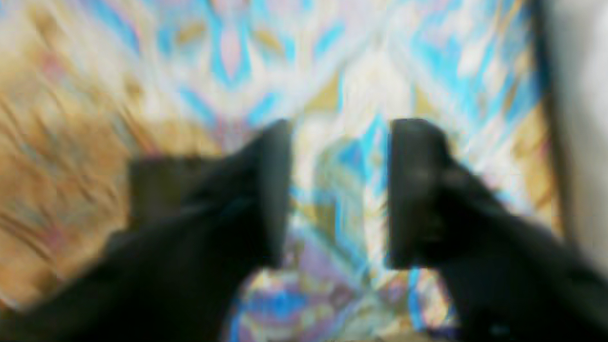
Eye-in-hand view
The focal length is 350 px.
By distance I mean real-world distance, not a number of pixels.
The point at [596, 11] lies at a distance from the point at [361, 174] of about six inches.
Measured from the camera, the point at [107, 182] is five inches away.
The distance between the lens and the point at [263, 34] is five inches.
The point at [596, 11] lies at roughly six inches from the camera.
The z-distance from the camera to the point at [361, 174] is six inches.
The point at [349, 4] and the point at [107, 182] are five inches apart.
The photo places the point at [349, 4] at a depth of six inches.
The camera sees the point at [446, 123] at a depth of six inches.
